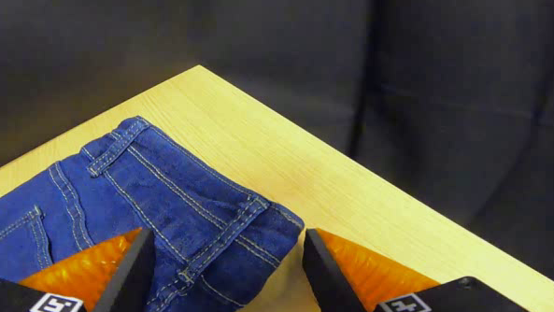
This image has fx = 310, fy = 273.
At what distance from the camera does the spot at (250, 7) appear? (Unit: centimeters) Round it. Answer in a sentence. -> In camera coordinates, the spot at (250, 7) has a depth of 34 centimeters.
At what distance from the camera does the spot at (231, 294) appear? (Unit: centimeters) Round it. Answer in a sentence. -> In camera coordinates, the spot at (231, 294) has a depth of 15 centimeters.
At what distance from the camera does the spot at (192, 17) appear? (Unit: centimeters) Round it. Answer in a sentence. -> In camera coordinates, the spot at (192, 17) has a depth of 30 centimeters.
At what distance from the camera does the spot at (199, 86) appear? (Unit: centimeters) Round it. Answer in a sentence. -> In camera coordinates, the spot at (199, 86) has a depth of 32 centimeters.
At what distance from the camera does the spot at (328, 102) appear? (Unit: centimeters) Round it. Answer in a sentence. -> In camera coordinates, the spot at (328, 102) has a depth of 48 centimeters.
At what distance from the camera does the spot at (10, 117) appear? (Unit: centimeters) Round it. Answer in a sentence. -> In camera coordinates, the spot at (10, 117) has a depth of 21 centimeters.
